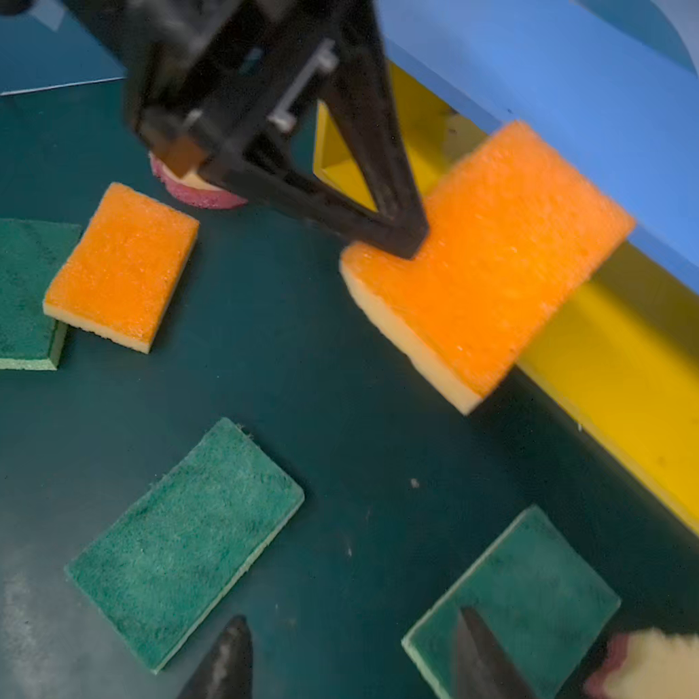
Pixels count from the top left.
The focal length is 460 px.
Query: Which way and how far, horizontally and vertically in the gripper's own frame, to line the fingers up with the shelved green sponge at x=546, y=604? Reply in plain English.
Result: Move 0.119 m right and 0.145 m down.
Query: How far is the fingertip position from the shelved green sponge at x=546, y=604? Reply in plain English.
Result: Estimated at 0.221 m.
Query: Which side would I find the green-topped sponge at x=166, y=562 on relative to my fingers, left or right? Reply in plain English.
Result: Left, that's it.
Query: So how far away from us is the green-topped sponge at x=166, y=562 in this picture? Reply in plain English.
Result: Somewhere near 0.247 m.
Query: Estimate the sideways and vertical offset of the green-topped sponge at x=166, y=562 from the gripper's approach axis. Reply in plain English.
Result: Move the gripper 0.095 m left and 0.109 m down.
